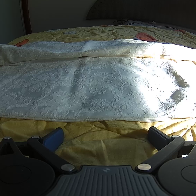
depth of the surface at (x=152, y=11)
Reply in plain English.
That's 114.5 cm.

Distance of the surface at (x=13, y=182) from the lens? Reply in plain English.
3.9 cm.

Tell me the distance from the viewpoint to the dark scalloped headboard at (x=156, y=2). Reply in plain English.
Close to 107.6 cm.

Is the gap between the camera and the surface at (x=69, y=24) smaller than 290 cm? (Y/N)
Y.

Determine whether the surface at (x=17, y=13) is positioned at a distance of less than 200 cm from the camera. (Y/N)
Y.

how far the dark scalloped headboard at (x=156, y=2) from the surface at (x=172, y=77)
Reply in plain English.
About 145.2 cm apart.

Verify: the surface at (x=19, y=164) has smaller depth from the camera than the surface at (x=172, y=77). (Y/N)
Y.

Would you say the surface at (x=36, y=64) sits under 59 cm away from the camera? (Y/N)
Y.

